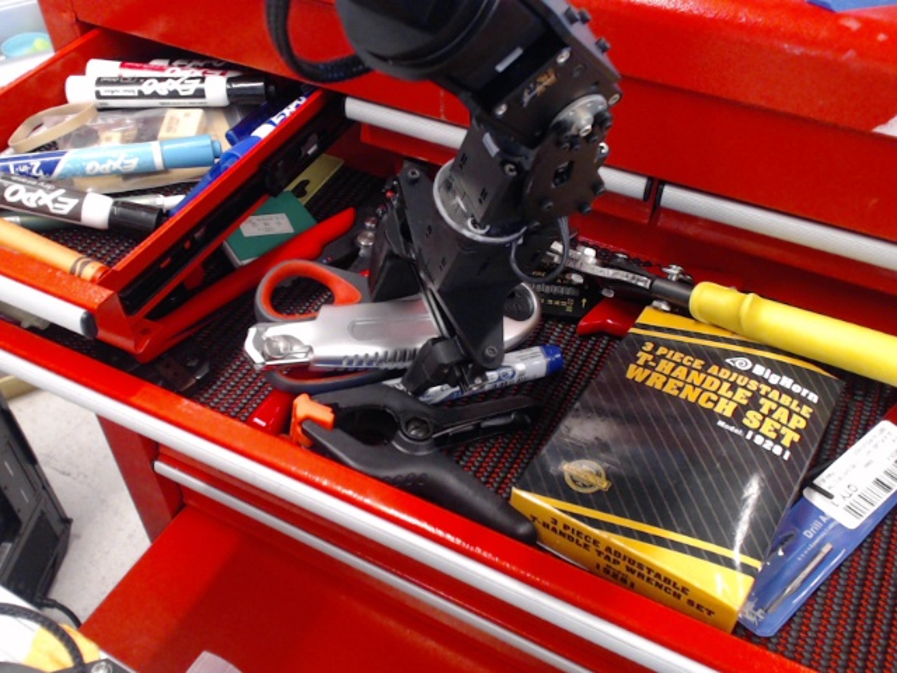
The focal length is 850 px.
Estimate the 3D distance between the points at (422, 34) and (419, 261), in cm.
16.8
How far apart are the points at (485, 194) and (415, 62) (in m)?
0.11
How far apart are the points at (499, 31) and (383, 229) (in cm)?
17.1
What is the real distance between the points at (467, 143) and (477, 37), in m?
0.11
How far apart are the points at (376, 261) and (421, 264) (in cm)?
4.9
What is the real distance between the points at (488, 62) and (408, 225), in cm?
15.7
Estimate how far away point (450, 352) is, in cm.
35.5
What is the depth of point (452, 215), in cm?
31.2
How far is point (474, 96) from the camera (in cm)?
23.2
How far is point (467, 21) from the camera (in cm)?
19.1
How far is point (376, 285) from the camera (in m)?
0.41
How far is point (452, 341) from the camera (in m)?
0.36
